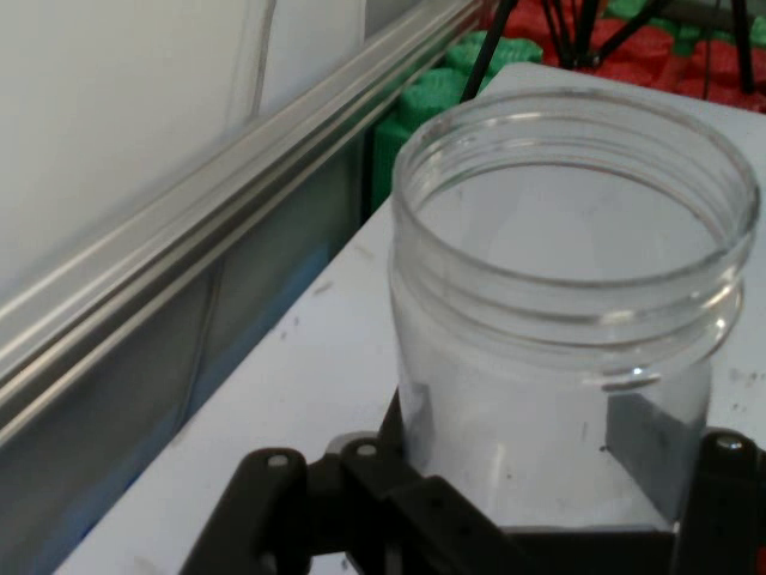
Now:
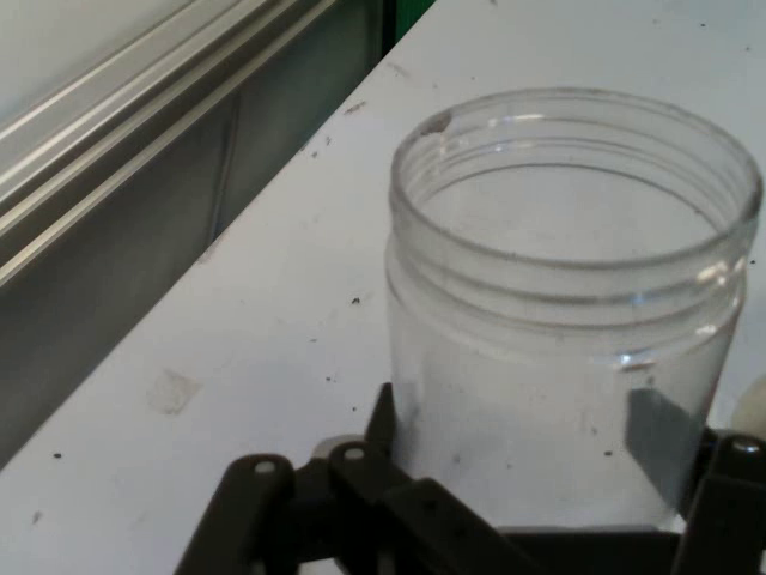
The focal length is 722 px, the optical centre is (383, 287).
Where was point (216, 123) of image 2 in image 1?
[201, 278]
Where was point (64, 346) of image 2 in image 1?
[44, 496]
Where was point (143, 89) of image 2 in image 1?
[132, 267]
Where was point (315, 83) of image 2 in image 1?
[297, 229]
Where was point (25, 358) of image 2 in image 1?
[7, 510]
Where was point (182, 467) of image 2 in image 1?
out of view
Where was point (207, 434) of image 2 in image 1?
out of view
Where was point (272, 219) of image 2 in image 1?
[240, 402]
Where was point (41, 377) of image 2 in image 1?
[20, 527]
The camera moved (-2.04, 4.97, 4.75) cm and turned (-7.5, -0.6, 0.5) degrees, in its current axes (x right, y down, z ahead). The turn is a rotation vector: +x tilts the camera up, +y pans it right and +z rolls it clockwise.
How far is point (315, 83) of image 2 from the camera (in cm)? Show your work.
Match in image 1: (297, 229)
Lens distortion: small
Corrected for the turn = (297, 229) rotated by (7.5, 0.6, -0.5) degrees = (302, 133)
Shift in y = 133 − 83 = 50 px
Pixels from centre = 133 − 287 = -154 px
Depth = (focal length × move down − pixels from centre × move ahead) ÷ shift = (722 × 4.97 − (-154) × 4.75) ÷ 50 = (3588.34 − (-731.5)) ÷ 50 = 4319.84 ÷ 50 = 86.4 cm
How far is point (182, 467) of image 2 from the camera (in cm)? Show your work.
Match in image 1: out of view, so can't triangulate
Estimated depth ≈ 29.4 cm
